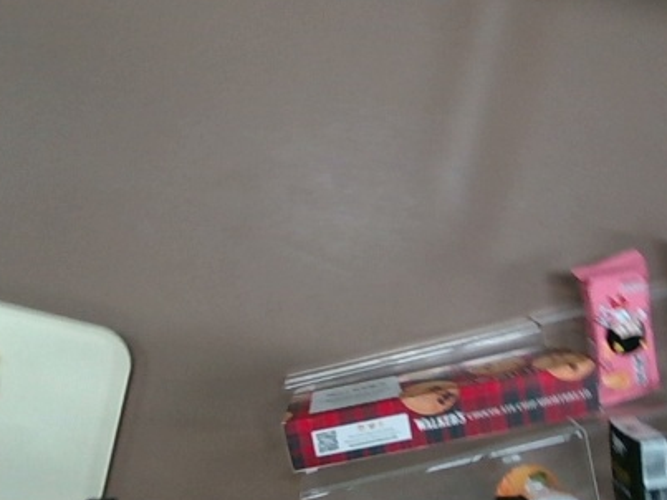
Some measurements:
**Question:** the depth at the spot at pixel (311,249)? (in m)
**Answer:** 0.589 m.

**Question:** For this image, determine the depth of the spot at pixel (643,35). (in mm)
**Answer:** It's 587 mm away.

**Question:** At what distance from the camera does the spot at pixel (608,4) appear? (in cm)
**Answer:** Around 58.9 cm.

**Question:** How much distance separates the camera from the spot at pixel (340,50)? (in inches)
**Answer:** Somewhere near 23.4 in.

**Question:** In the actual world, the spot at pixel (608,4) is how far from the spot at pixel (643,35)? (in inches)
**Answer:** ~1.7 in

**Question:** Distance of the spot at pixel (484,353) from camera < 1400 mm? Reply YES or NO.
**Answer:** YES

